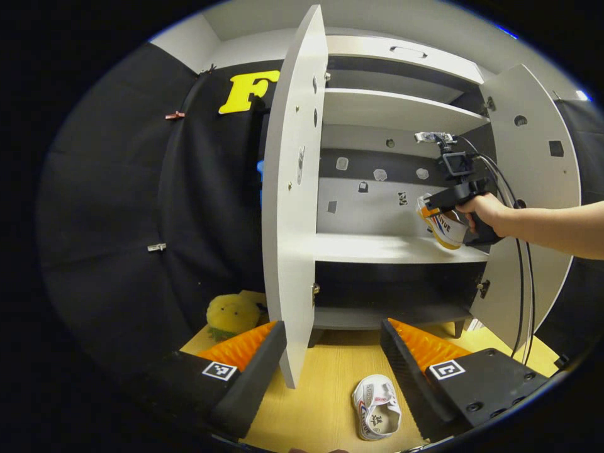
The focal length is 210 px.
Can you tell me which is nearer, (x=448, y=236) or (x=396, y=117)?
(x=448, y=236)

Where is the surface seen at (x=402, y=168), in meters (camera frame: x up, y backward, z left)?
(0.232, -0.610, -0.345)

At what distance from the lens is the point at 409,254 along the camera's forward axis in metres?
0.41

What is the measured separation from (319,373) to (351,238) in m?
0.44

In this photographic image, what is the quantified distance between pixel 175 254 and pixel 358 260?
86.4 centimetres

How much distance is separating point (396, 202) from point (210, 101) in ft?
3.49

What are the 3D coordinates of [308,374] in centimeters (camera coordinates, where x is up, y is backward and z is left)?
(-40.9, -36.7, 0.3)

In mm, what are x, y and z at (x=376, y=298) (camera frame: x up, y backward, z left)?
(-244, -529, -214)

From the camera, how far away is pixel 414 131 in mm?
566

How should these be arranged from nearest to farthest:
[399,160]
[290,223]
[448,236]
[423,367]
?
[423,367] → [290,223] → [448,236] → [399,160]

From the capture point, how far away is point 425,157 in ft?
1.92

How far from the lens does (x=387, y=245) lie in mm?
499

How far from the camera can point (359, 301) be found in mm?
524

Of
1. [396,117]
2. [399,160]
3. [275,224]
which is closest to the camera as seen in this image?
[275,224]

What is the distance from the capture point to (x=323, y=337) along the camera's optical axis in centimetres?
51.8

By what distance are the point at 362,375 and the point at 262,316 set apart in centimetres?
40.8

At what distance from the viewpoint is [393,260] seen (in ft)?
1.29

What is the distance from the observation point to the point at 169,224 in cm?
82.0

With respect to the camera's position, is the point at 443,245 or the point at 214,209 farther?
the point at 214,209

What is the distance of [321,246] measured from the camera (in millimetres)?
480

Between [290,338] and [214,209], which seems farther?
[214,209]

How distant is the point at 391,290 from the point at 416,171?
47.9cm

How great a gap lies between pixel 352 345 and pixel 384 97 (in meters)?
0.78
